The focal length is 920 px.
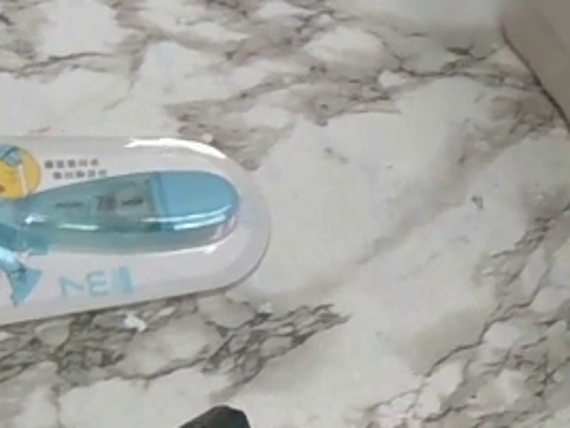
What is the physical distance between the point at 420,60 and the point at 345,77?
48 mm

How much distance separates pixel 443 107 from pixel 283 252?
0.13m

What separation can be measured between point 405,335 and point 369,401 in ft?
0.13

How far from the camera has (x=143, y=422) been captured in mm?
385

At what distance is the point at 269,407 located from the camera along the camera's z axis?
0.40 m

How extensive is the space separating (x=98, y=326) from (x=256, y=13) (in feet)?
0.59

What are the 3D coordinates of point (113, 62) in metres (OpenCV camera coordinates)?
(-0.071, -0.065, 0.449)

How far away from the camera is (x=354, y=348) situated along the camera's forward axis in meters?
0.42

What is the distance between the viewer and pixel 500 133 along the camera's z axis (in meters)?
0.51

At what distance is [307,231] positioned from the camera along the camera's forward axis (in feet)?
1.45

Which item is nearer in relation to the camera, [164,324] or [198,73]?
[164,324]

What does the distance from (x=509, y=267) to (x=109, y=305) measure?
0.20m

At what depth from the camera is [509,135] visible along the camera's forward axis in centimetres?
50.5

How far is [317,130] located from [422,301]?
9.7cm

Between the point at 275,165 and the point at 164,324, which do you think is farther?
the point at 275,165

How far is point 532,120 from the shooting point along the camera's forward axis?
0.52 m

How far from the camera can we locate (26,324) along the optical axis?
1.276 feet

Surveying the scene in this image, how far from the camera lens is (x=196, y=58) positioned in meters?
0.46

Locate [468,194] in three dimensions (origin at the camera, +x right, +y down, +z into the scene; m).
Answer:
(0.096, -0.011, 0.480)

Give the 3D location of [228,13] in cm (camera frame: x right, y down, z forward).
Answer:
(-2.4, -9.6, 48.0)
